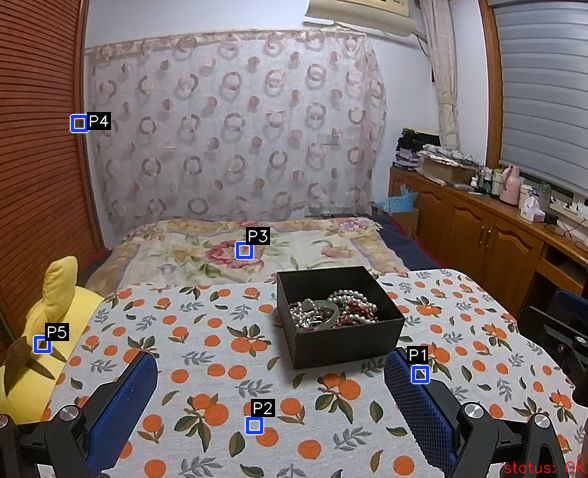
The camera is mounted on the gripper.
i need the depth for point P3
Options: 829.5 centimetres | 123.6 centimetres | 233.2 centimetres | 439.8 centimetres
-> 123.6 centimetres
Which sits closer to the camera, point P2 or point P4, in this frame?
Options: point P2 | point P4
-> point P2
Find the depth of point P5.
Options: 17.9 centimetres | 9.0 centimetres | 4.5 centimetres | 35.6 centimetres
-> 35.6 centimetres
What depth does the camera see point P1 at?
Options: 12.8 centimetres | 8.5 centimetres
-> 8.5 centimetres
